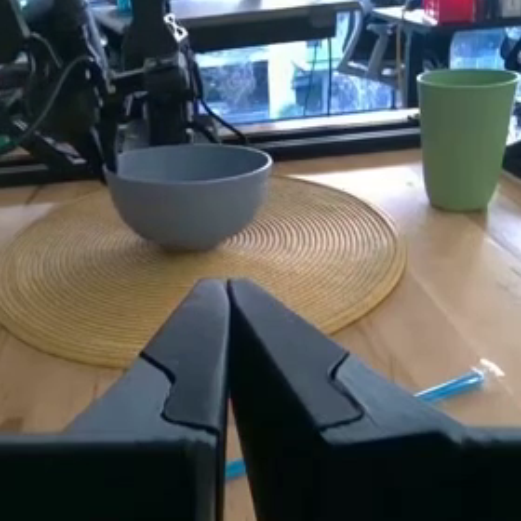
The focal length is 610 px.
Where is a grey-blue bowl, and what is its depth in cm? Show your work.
Location: (187, 188)
Edges: (112, 197), (263, 197)
Apparent size = 263 - 112 = 151 px
Real size ~ 12.3 cm
Distance from the camera = focal length * real size / apparent size = 610 * 12.3 / 151 = 49.7 cm
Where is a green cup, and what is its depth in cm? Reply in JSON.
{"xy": [467, 95], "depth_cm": 52.1}
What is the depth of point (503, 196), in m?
0.59
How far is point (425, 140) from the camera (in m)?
0.57
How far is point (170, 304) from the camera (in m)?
0.45
